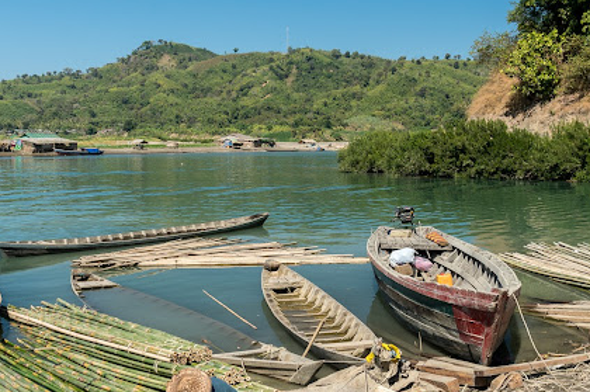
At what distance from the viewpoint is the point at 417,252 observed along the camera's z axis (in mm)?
19004

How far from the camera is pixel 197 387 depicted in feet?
26.2

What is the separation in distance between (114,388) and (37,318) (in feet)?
16.9

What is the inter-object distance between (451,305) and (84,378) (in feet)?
24.0

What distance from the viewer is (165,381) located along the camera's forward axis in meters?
10.3

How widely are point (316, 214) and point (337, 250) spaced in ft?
38.2

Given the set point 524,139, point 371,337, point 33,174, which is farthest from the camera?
point 33,174

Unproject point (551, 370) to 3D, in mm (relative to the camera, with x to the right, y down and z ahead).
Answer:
(4460, 3060, 11087)

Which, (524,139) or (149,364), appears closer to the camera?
(149,364)

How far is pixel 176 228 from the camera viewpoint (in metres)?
28.3

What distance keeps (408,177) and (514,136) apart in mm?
10658

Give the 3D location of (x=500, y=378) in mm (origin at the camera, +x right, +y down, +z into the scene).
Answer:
(3430, 3072, 10535)

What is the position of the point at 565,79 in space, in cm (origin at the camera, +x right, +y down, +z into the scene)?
(2280, -986, 5458)

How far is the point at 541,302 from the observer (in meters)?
17.2

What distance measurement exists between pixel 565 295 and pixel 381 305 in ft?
17.4

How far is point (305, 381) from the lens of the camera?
11190mm

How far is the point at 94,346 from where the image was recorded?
12.1 metres

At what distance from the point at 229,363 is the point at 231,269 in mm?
10967

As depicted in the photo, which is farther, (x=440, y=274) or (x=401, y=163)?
(x=401, y=163)

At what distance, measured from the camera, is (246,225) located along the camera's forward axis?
101ft

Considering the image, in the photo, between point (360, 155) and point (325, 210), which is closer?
point (325, 210)

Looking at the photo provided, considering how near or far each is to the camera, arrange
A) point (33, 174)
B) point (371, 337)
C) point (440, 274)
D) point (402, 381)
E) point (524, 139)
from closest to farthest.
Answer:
point (402, 381) → point (371, 337) → point (440, 274) → point (524, 139) → point (33, 174)

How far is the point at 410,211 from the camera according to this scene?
2485cm
